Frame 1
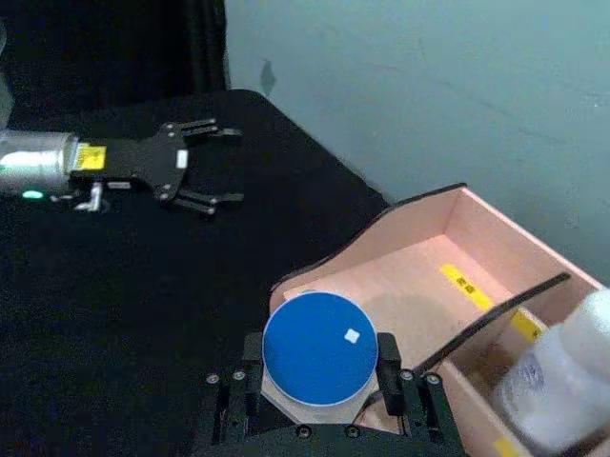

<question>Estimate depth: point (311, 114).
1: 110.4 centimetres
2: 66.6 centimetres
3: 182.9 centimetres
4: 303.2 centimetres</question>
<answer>2: 66.6 centimetres</answer>
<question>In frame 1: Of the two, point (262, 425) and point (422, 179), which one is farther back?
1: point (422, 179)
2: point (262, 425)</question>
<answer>1: point (422, 179)</answer>
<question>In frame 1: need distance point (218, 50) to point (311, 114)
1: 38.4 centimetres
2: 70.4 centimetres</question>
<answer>1: 38.4 centimetres</answer>
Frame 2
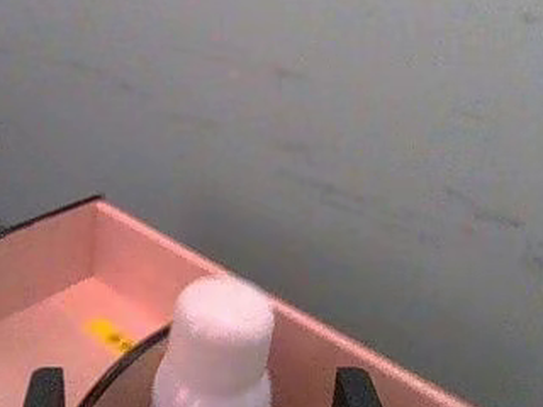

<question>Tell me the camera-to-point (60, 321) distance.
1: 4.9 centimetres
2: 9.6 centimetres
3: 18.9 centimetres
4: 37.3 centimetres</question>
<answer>4: 37.3 centimetres</answer>
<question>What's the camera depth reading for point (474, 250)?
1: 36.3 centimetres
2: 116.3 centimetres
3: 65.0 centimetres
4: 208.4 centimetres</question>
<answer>1: 36.3 centimetres</answer>
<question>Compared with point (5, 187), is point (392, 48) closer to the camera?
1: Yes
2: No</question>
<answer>1: Yes</answer>
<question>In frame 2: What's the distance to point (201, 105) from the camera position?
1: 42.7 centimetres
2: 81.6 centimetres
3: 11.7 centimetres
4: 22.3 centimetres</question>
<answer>1: 42.7 centimetres</answer>
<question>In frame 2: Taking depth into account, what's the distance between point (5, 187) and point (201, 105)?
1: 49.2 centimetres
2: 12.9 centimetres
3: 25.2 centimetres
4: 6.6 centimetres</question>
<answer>3: 25.2 centimetres</answer>
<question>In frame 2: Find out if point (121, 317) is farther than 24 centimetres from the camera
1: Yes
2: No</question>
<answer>1: Yes</answer>
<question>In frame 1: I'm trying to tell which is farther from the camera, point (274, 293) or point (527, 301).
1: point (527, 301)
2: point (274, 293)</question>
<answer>2: point (274, 293)</answer>
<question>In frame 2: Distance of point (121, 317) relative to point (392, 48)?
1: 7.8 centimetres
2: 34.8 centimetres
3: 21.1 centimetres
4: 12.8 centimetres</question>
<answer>3: 21.1 centimetres</answer>
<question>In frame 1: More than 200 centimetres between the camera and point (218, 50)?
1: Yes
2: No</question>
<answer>2: No</answer>
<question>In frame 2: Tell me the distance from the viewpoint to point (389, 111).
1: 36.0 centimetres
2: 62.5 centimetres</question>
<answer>1: 36.0 centimetres</answer>
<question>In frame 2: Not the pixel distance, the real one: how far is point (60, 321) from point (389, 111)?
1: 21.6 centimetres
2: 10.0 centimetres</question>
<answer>1: 21.6 centimetres</answer>
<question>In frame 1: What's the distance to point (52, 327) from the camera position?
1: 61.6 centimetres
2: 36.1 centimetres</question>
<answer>2: 36.1 centimetres</answer>
